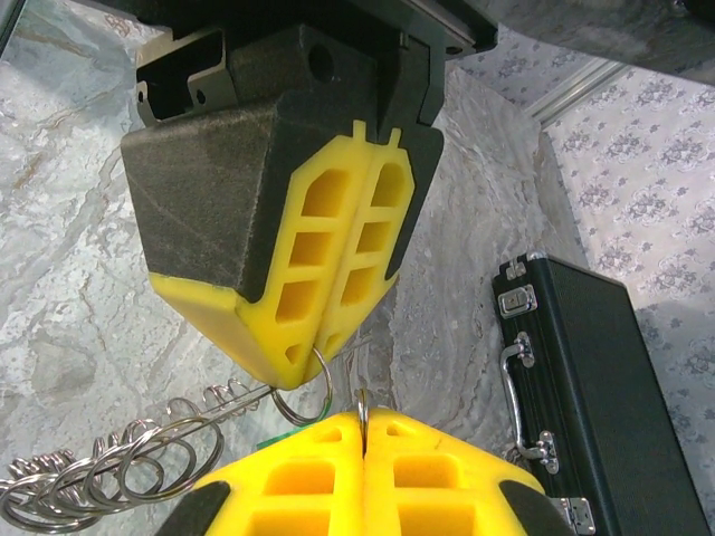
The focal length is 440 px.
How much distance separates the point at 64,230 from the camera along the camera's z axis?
25.7cm

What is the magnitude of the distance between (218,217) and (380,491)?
0.053 m

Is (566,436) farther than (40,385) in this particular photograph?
Yes

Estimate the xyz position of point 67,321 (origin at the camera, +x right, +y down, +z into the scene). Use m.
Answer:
(-0.162, 0.029, 0.240)

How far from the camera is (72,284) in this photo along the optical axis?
9.77 inches

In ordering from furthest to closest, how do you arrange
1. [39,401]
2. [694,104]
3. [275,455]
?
1. [694,104]
2. [39,401]
3. [275,455]

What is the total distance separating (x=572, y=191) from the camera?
0.743 meters

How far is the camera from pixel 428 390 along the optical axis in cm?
37.8

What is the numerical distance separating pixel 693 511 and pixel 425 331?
0.333 m

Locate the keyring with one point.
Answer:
(332, 386)

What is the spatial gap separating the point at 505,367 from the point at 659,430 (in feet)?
0.606

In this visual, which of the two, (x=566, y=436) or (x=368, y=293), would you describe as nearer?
(x=368, y=293)

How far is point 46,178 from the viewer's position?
261 millimetres

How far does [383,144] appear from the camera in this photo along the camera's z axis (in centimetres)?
8.9

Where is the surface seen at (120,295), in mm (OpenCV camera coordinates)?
(-144, 16, 261)

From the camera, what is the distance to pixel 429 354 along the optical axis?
0.395m

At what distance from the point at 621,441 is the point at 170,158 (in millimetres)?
463

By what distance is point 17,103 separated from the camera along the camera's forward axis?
0.881ft
